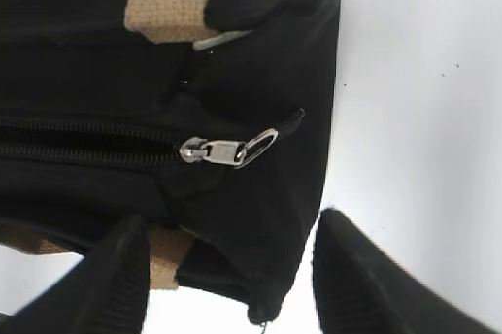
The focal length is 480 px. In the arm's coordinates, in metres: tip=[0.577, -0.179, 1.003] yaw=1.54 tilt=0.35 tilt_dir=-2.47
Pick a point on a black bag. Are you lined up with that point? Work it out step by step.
Black bag: pixel (69, 125)
Where the gripper would land: (272, 180)
Offset right in the image ~ -0.059 m
Offset up in the image ~ 0.028 m
Image right, in the arm's axes = (cos(yaw), sin(yaw)) = (cos(1.54), sin(1.54)) = (0.031, 1.000)
Image up, in the arm's axes = (-sin(yaw), cos(yaw)) = (-1.000, 0.031)
Move = offset right * image right + offset up * image up = -0.059 * (0.031, 1.000) + 0.028 * (-1.000, 0.031) = (-0.030, -0.058) m
Target = tip + move = (0.577, -0.179) + (-0.030, -0.058) = (0.547, -0.237) m
Distance to move = sqrt((-0.030)**2 + (-0.058)**2) = 0.065 m
Lined up (within 0.02 m)? 0.065 >= 0.02, so no
